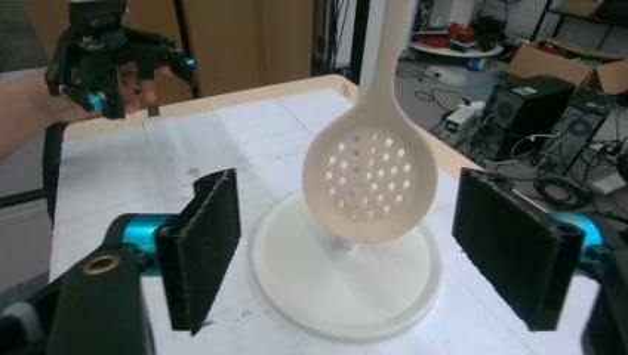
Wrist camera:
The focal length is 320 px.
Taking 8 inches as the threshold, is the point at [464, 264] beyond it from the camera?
yes
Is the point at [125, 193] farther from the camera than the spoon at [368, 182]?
yes
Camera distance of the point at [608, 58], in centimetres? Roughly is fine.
I'd estimate 213 centimetres.
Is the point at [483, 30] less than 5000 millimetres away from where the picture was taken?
yes
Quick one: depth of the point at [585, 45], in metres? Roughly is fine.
I'd say 2.48 metres.
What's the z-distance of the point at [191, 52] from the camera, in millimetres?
1783 millimetres.
